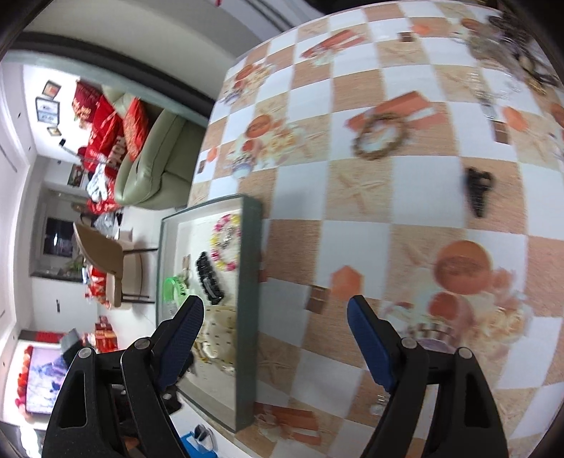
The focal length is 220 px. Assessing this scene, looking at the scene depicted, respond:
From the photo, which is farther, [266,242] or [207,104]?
[207,104]

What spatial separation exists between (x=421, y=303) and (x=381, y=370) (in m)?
0.105

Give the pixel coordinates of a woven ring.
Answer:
(382,137)

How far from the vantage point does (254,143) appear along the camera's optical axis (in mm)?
292

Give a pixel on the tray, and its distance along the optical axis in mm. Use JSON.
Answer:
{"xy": [250, 283], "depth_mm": 230}

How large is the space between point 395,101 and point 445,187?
0.106 meters

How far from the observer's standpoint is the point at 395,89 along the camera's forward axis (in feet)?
0.588

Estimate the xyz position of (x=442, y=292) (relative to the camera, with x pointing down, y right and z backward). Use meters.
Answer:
(0.047, 0.125, -0.132)

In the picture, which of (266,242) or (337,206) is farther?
(266,242)

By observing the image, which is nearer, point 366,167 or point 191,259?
point 366,167

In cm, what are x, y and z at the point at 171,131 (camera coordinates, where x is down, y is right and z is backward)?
(-45.8, -50.1, -85.2)

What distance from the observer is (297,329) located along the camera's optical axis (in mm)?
201

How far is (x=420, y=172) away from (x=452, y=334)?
136 millimetres

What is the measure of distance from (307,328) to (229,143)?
0.291 metres

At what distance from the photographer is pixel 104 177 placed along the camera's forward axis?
1924mm

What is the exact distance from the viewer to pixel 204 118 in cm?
90.0

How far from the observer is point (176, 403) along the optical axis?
13.5cm

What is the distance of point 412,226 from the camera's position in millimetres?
157

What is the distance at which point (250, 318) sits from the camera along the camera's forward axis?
0.228 metres
